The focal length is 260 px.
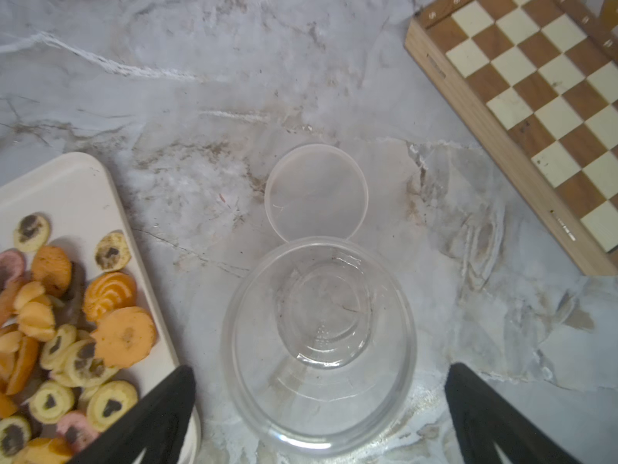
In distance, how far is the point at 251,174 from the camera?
23.2cm

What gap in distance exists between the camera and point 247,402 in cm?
19.9

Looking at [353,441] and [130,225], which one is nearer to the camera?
[353,441]

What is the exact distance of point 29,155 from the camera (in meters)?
0.26

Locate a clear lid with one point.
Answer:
(316, 193)

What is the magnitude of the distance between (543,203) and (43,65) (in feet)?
1.56

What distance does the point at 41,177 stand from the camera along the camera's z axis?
0.801ft

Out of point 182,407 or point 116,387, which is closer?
point 182,407

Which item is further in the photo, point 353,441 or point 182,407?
point 353,441

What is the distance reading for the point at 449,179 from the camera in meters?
0.21

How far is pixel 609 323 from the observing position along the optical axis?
18.2cm

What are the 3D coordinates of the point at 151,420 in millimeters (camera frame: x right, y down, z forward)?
(-44, 49, 75)

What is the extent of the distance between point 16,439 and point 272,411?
0.19 meters

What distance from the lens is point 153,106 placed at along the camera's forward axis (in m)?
0.26

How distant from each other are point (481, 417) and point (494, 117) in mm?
199

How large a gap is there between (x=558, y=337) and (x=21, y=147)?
488 mm

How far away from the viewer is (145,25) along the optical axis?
27.4 centimetres

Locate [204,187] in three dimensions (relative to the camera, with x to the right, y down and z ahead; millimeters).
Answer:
(-92, -37, 235)

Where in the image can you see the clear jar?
(318,353)
